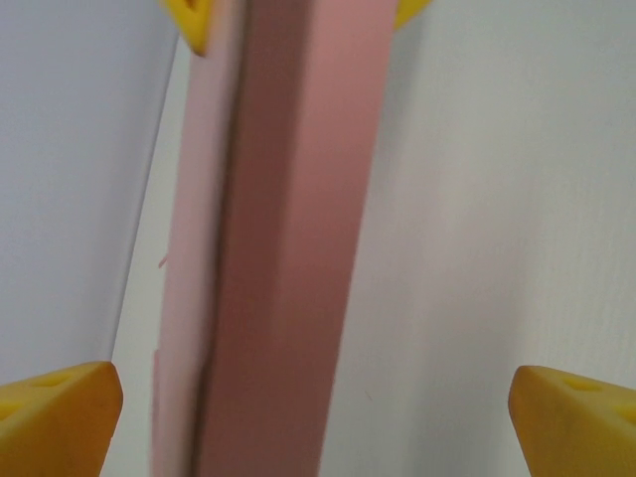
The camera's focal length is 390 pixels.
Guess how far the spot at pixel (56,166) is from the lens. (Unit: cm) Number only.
47.1
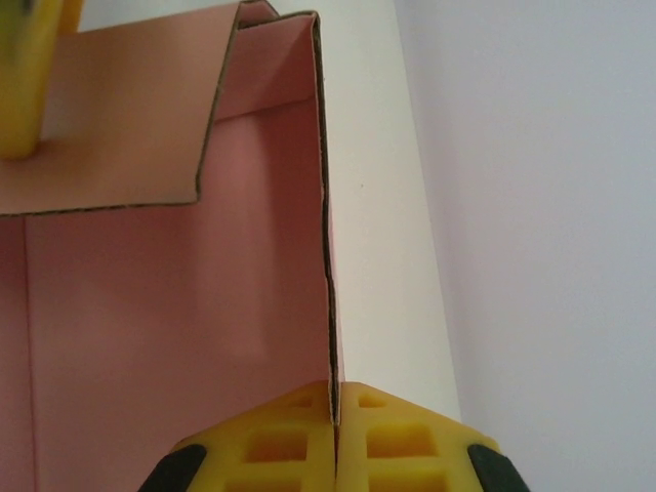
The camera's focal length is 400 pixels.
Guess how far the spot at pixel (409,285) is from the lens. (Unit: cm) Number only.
41.0
